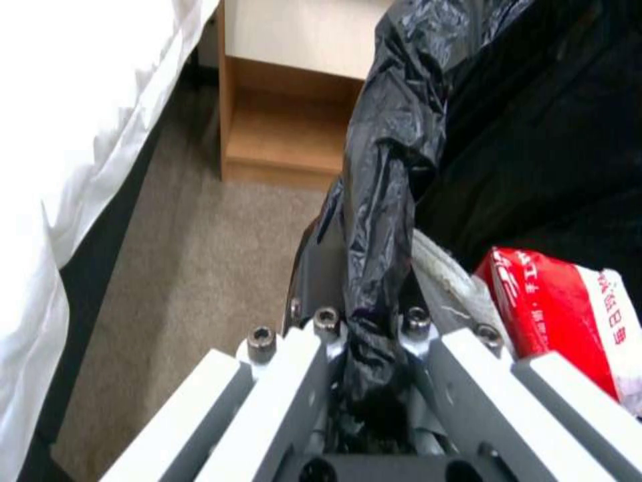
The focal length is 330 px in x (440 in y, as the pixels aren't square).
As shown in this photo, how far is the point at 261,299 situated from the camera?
72.2cm

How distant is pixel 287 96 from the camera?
1072 millimetres

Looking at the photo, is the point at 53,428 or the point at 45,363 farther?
the point at 53,428

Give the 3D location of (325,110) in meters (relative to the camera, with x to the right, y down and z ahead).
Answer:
(0.027, -0.318, 1.067)

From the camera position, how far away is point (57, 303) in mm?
242

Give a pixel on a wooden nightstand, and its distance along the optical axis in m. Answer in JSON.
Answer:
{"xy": [288, 134], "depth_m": 0.961}

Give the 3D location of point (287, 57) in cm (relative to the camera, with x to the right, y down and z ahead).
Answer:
(-6.5, -30.6, 72.7)

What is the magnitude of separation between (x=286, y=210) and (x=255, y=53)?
30.3 cm

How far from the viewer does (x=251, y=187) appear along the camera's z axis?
0.905m

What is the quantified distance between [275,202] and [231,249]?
6.75 inches

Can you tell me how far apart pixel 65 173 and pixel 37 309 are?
76 millimetres

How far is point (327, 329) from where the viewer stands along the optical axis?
0.096 m

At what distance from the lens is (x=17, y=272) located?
197 millimetres

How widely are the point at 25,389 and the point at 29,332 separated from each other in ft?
0.095

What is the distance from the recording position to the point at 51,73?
0.744ft

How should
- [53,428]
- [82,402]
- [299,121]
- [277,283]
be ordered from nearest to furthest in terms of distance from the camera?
1. [53,428]
2. [82,402]
3. [277,283]
4. [299,121]

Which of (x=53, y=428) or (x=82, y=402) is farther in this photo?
(x=82, y=402)

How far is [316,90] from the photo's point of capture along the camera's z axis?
1088mm

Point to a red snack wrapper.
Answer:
[554,310]
